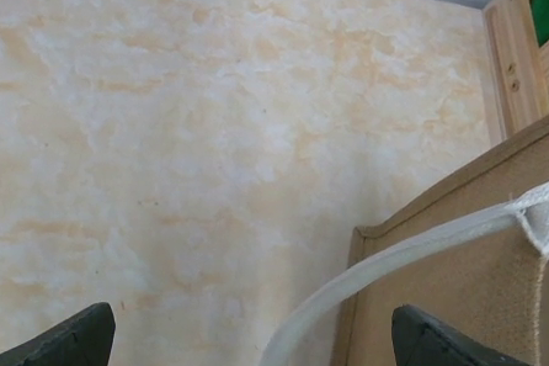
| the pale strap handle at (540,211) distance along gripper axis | 5cm. |
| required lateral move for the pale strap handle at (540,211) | Right. |
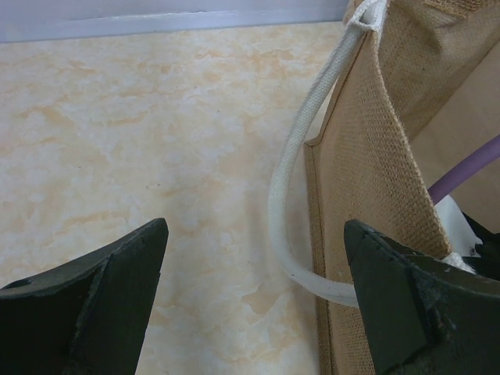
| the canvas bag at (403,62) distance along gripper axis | 17cm. |
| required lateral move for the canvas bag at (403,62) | Right. |
